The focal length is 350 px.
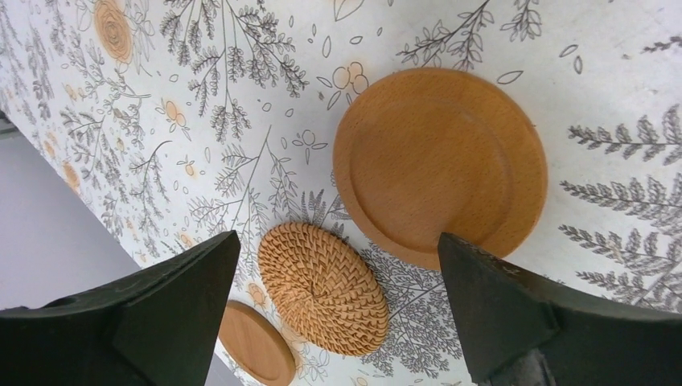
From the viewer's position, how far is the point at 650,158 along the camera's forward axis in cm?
10.7

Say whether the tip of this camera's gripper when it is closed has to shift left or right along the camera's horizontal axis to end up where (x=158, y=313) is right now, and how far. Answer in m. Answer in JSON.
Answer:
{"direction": "left", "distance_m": 0.044}

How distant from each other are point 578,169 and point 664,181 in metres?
0.023

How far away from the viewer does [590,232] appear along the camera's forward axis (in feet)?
0.411

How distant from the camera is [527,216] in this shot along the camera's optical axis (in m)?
0.132

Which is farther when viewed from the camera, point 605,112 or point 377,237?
point 377,237

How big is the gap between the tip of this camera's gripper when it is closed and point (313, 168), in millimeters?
50

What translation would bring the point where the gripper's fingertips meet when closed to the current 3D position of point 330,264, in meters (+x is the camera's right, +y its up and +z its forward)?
(-0.005, -0.020, 0.050)

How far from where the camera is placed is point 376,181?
6.24 inches

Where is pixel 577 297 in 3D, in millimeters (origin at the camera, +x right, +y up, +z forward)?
(54, -23, 79)

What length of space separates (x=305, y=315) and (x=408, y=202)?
0.125m

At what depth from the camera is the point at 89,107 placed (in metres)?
0.289

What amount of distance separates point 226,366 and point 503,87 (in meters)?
0.381

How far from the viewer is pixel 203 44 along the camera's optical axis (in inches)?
7.44

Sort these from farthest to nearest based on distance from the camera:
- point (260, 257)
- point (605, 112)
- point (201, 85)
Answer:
point (260, 257) > point (201, 85) > point (605, 112)

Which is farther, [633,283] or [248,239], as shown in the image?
[248,239]

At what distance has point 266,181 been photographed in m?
0.208

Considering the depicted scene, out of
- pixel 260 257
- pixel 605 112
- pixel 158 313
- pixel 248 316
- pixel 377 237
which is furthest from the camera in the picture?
pixel 248 316

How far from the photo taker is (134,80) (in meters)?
0.238

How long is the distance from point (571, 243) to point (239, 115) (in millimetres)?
173

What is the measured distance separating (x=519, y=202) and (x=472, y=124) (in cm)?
3.5

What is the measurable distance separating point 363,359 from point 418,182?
0.470ft

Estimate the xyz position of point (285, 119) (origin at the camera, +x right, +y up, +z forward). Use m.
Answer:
(-0.030, 0.040, 0.180)

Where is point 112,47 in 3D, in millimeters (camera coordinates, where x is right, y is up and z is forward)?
(-159, 103, 236)

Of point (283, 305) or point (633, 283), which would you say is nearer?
point (633, 283)

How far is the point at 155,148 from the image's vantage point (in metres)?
0.260

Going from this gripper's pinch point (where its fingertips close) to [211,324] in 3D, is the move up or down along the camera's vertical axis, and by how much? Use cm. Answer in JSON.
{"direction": "down", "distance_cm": 2.5}
